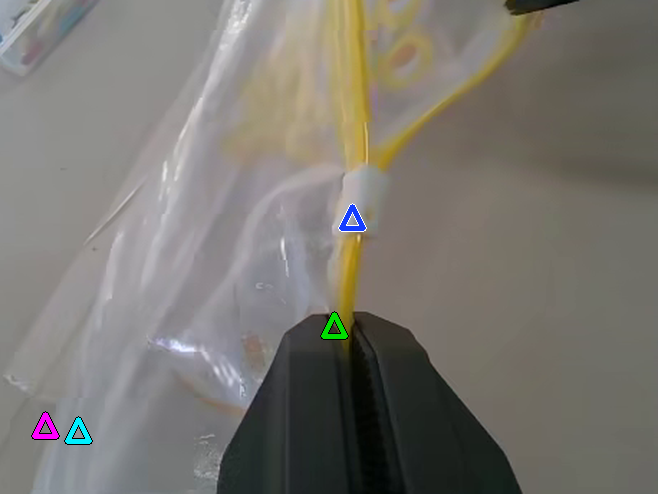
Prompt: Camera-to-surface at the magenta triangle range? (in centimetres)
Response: Approximately 19.8 cm.

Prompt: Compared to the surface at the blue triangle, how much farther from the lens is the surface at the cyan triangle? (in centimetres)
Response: Approximately 9.1 cm.

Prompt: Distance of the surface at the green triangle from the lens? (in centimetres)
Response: Approximately 8.9 cm.

